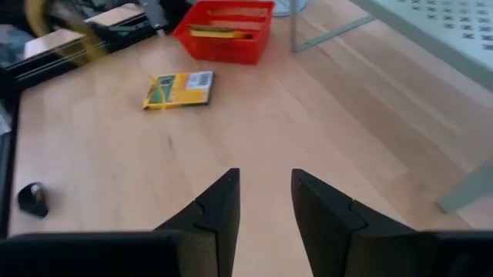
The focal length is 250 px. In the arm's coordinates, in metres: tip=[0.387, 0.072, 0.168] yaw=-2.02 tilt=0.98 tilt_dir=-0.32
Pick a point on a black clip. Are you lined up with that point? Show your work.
Black clip: pixel (32, 198)
Spot straight below the gripper: (287, 256)
Gap right in the image ≈ -0.331 m
Gap up in the image ≈ 0.075 m
Image right, in the arm's axes = (cos(yaw), sin(yaw)) = (cos(-2.02), sin(-2.02)) = (-0.434, -0.901)
Image up, in the arm's axes = (-sin(yaw), cos(yaw)) = (0.901, -0.434)
Move = gap right · image right + gap up · image up = -0.331 · (-0.434, -0.901) + 0.075 · (0.901, -0.434) = (0.211, 0.266) m
Goal = tip + move = (0.387, 0.072) + (0.211, 0.266) = (0.598, 0.338) m
Length of the move = √(0.211² + 0.266²) = 0.340 m
Lined up (within 0.02 m)? 0.340 ≥ 0.02, so no
